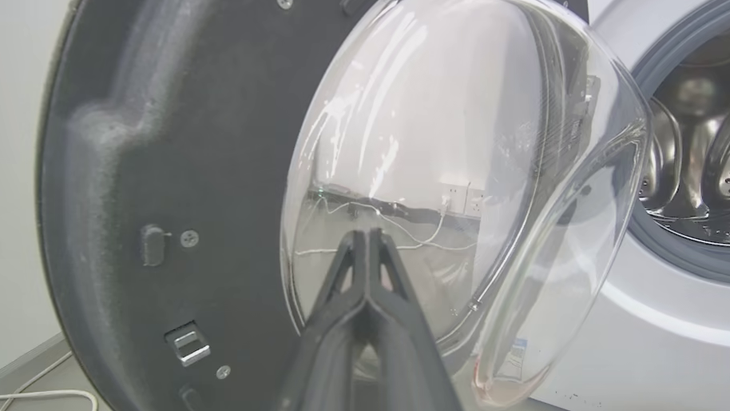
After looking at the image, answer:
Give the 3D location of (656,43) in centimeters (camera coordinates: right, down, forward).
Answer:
(31.3, -17.4, 41.1)

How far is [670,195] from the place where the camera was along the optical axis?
0.783 meters

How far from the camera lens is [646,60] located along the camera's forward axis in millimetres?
421

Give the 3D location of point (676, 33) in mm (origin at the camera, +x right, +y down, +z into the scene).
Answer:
(327, -182, 400)

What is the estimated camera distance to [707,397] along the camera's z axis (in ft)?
1.674

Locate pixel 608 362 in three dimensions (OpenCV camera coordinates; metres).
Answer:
(0.360, 0.232, 0.559)

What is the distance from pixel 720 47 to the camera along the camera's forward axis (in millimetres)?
628

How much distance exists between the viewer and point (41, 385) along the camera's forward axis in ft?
2.520

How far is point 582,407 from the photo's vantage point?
613 millimetres

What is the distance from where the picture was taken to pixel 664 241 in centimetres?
48.0

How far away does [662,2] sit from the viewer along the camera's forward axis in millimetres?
396

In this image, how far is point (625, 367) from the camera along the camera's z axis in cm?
55.0
